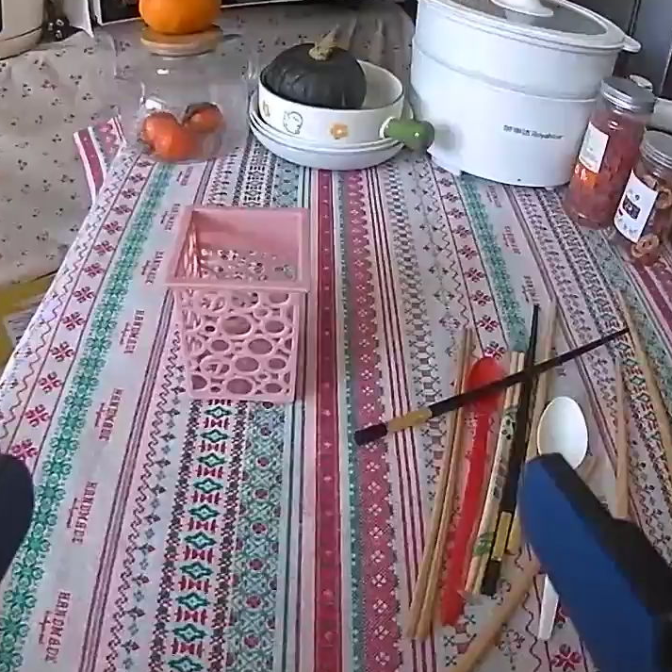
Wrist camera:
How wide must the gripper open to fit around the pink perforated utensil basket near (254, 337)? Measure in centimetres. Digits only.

6.9

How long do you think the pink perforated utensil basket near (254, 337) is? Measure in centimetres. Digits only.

11.7

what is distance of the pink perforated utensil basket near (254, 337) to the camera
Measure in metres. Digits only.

0.323

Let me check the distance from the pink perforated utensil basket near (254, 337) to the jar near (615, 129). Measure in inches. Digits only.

15.4

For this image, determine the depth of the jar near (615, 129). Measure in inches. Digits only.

17.7

